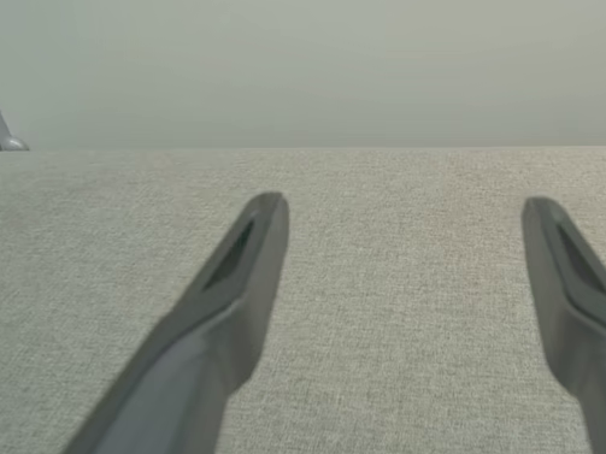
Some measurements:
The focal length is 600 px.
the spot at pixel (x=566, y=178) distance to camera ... 15.2 inches.
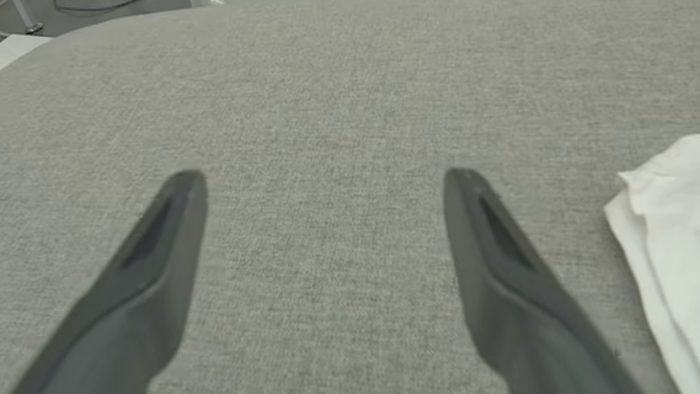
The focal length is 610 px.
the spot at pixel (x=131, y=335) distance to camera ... 2.9 inches.
